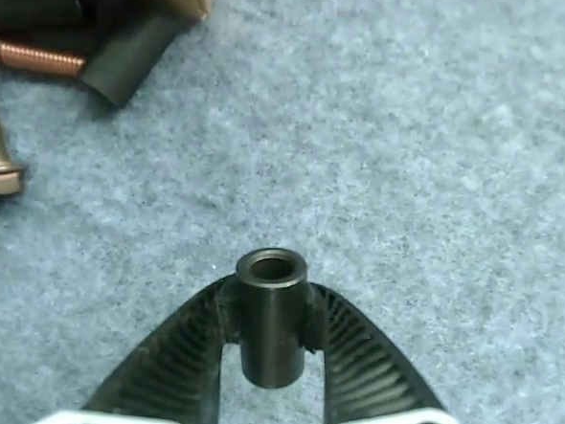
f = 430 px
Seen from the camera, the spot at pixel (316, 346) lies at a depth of 10.8 centimeters.
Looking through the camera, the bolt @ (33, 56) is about 15.1 centimeters away.
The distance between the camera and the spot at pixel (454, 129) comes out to 16.2 centimeters.
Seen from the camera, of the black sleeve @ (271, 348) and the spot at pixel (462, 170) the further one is the spot at pixel (462, 170).
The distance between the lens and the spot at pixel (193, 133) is 15.9 centimeters.
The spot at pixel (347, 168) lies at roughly 16.1 centimeters from the camera.
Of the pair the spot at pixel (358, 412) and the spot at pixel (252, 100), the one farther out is the spot at pixel (252, 100).
